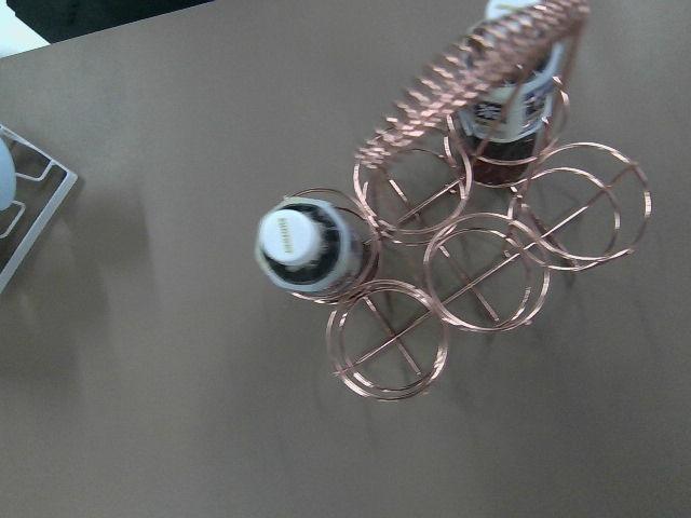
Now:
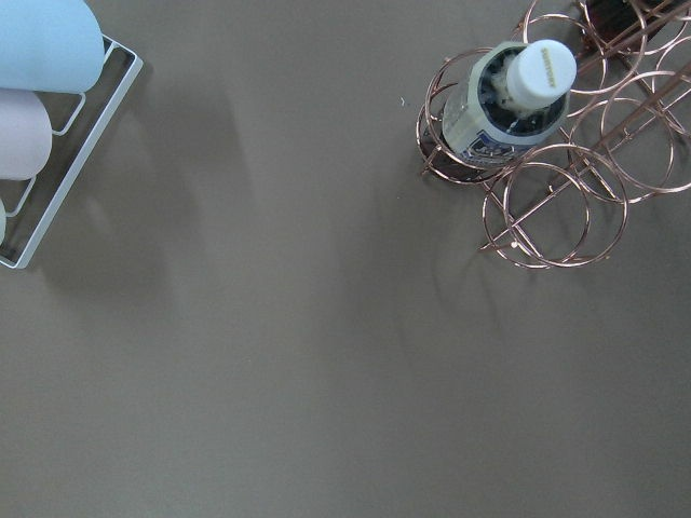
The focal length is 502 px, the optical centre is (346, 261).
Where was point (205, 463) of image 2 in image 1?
out of view
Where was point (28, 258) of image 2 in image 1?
out of view
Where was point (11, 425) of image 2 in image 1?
out of view
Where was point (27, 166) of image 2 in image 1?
out of view
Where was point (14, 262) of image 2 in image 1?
out of view
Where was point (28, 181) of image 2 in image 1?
out of view
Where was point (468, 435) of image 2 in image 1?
out of view
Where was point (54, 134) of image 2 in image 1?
out of view
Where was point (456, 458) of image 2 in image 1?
out of view
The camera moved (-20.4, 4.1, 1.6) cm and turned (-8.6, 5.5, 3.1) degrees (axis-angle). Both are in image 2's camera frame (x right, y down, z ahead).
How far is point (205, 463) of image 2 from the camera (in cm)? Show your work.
Same point in image 1: out of view, so can't triangulate
Estimated depth ≈ 46.1 cm
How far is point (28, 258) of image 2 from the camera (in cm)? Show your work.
Same point in image 1: out of view, so can't triangulate
Estimated depth ≈ 46.7 cm
